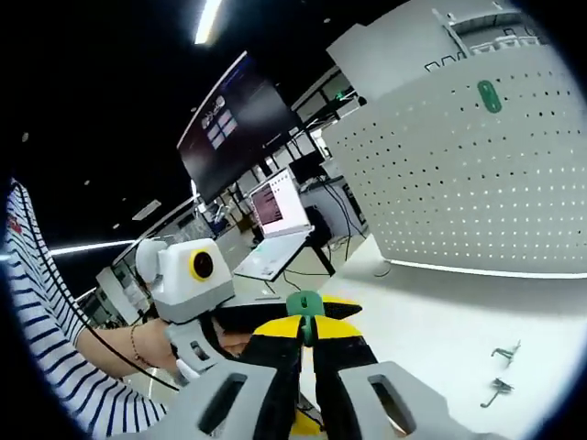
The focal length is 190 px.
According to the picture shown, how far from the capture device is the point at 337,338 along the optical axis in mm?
75

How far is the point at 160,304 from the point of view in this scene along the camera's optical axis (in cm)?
11.9

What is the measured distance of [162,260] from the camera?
5.06 inches

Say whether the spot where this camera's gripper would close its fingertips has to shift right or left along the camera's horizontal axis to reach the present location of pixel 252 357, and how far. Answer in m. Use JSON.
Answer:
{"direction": "left", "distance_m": 0.031}

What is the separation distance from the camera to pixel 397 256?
0.45 meters

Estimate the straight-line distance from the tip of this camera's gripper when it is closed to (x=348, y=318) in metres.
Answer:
0.32

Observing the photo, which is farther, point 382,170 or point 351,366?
point 382,170

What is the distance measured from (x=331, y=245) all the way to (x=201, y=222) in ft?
13.38

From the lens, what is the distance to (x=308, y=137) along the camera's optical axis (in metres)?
4.35

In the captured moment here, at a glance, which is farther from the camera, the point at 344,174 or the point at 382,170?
the point at 344,174

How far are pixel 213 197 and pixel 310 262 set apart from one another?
1.93 metres

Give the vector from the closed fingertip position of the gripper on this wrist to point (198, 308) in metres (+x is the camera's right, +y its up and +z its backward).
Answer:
(-0.100, -0.014, -0.005)

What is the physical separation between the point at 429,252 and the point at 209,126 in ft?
2.68

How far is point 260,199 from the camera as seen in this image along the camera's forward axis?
2.808 ft

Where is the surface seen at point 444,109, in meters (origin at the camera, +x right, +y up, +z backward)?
(0.195, 0.162, -0.182)

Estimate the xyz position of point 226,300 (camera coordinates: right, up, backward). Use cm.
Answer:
(-7.8, -7.4, -16.9)

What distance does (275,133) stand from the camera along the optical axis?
1.727ft

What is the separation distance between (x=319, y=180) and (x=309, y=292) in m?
2.53

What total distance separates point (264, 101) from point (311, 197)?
2180 mm

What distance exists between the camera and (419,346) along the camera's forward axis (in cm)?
23.7

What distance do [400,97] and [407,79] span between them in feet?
8.09

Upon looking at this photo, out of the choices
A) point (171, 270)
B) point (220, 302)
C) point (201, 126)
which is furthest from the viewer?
point (201, 126)

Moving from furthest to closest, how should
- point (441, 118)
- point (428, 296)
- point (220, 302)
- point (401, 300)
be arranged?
point (401, 300) > point (428, 296) > point (441, 118) > point (220, 302)

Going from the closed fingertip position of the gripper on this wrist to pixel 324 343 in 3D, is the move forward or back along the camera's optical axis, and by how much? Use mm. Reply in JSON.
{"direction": "back", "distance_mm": 56}

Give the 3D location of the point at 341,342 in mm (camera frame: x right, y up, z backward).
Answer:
(16, -51, -72)

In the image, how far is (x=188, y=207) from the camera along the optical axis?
4.85 metres

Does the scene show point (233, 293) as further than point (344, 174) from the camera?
No
